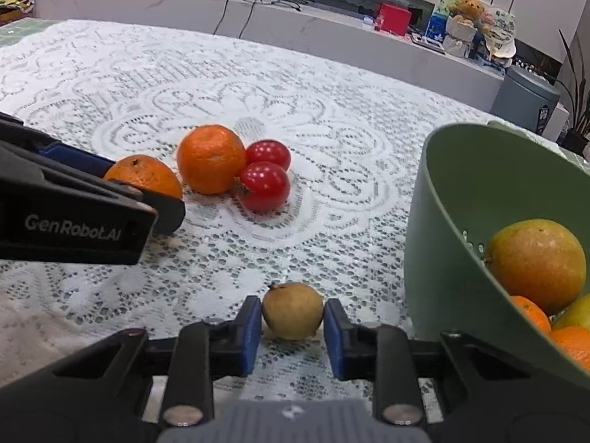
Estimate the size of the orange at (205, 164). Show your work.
True size ≈ 4.2 cm
Edges: (192, 187), (228, 129)
Apparent size = √((228 − 192)² + (187 − 129)²) = 68 px
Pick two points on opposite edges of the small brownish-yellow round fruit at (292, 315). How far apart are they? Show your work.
True size ≈ 2.2 cm
Edges: (292, 282), (292, 339)
Apparent size = 339 − 282 = 57 px
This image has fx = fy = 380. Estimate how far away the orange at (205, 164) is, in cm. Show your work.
Depth = focal length × true size / apparent size = 380 × 4.2 / 68 = 23.5 cm
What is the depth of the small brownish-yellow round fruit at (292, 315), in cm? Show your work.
Depth = focal length × true size / apparent size = 380 × 2.2 / 57 = 14.7 cm
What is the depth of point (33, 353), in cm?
12.9
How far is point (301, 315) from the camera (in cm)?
13.8
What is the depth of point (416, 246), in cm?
15.1
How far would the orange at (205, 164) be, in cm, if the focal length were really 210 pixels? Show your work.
Depth = focal length × true size / apparent size = 210 × 4.2 / 68 = 13.0 cm
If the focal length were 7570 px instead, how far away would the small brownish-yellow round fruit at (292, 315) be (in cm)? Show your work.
Depth = focal length × true size / apparent size = 7570 × 2.2 / 57 = 292.2 cm
